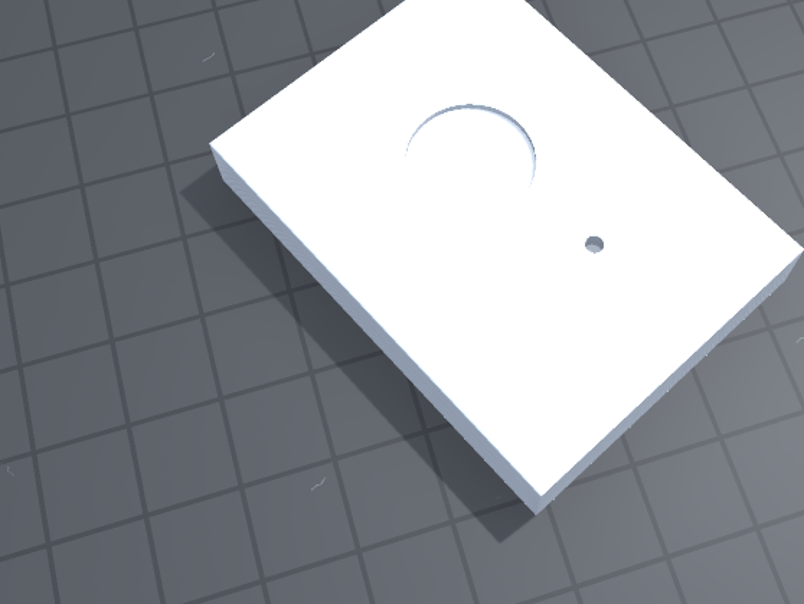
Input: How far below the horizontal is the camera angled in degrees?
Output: 68
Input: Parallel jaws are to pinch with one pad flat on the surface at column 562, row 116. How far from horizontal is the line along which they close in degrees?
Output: 90
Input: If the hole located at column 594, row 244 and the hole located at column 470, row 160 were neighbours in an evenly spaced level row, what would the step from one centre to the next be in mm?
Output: 59
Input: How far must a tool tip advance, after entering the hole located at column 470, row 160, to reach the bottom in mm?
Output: 3
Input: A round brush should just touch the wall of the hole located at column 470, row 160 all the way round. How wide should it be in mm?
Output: 51
